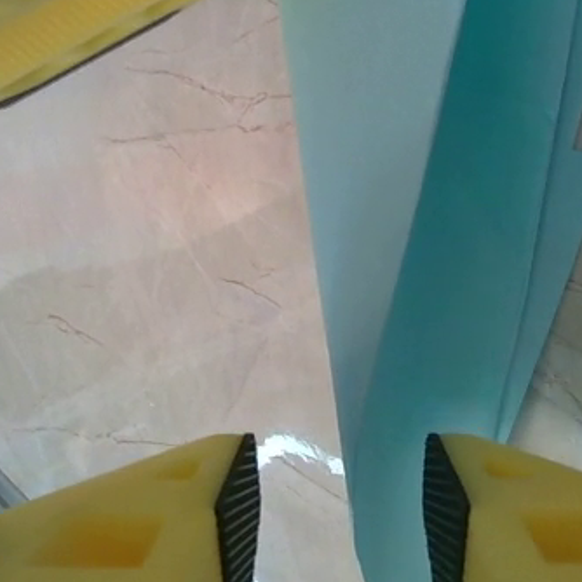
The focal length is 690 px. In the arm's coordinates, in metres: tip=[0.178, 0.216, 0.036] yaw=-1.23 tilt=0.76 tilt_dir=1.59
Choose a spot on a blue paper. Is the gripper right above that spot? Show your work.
Blue paper: pixel (553, 276)
Spot straight below the gripper: (452, 392)
Offset right in the image: about 0.016 m
Offset up in the image: about 0.023 m
Image right, in the arm's axes = (cos(yaw), sin(yaw)) = (cos(-1.23), sin(-1.23)) = (0.334, -0.942)
Image up, in the arm's axes = (-sin(yaw), cos(yaw)) = (0.942, 0.334)
Move = offset right * image right + offset up * image up = 0.016 * (0.334, -0.942) + 0.023 * (0.942, 0.334) = (0.027, -0.007) m
New position = tip + move = (0.178, 0.216) + (0.027, -0.007) = (0.205, 0.209) m
Length of the move = sqrt(0.027^2 + (-0.007)^2) = 0.028 m
Lined up (within 0.02 m)? 0.028 >= 0.02, so no
